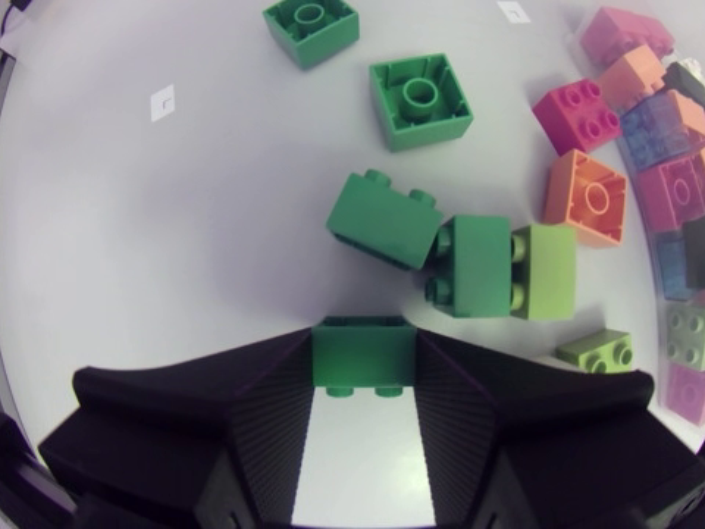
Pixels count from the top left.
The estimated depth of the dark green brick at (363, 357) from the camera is 0.101 meters.
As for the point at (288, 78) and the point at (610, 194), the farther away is the point at (288, 78).
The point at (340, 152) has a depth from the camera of 0.133 meters.
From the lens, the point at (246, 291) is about 0.132 meters away.
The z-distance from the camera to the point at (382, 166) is 0.131 meters.
